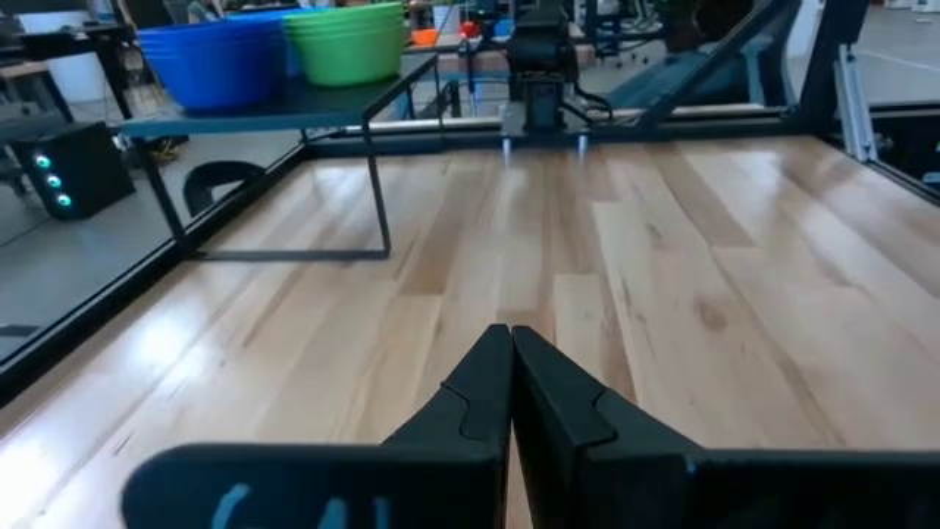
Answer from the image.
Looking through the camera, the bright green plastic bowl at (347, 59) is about 44.2 cm away.
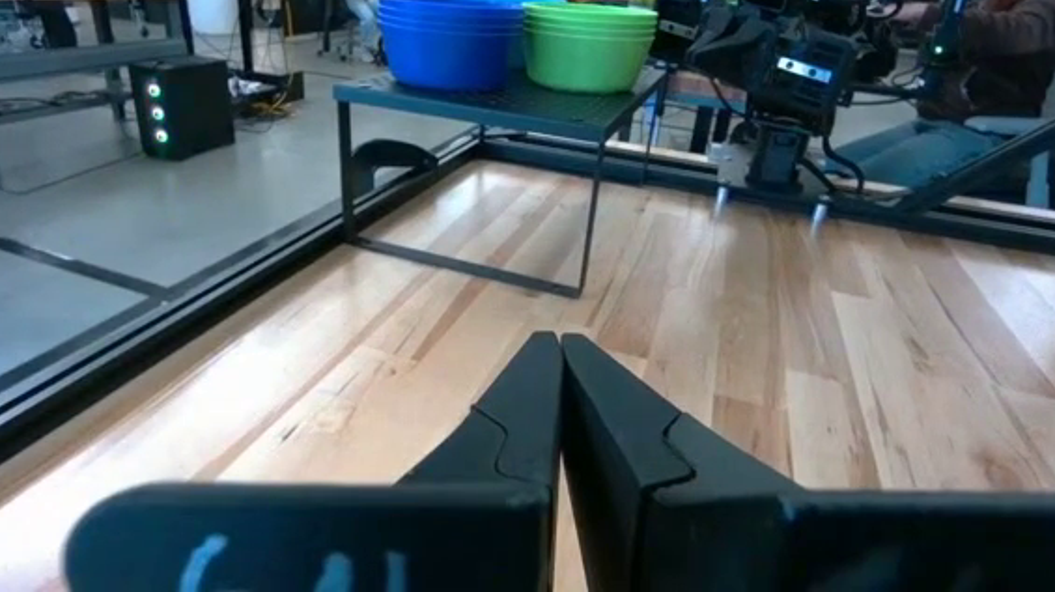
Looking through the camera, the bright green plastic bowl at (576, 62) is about 48.9 cm away.
